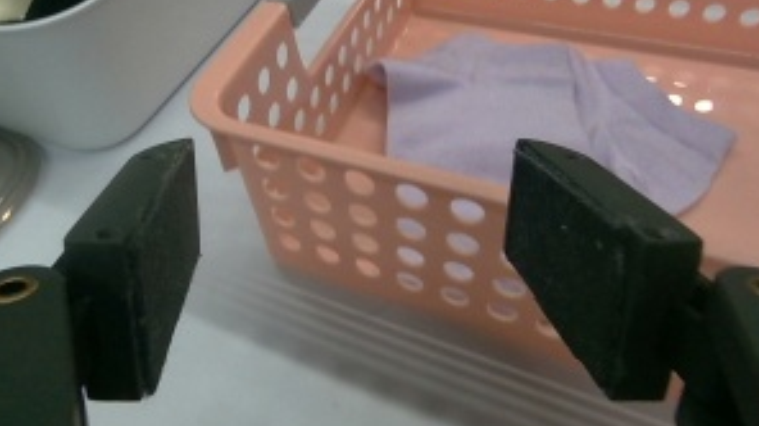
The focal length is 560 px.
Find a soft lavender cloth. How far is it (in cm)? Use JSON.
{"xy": [485, 93], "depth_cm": 25.1}
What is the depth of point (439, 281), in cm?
17.4
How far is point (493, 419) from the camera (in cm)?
17.2
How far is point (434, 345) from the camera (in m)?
0.191
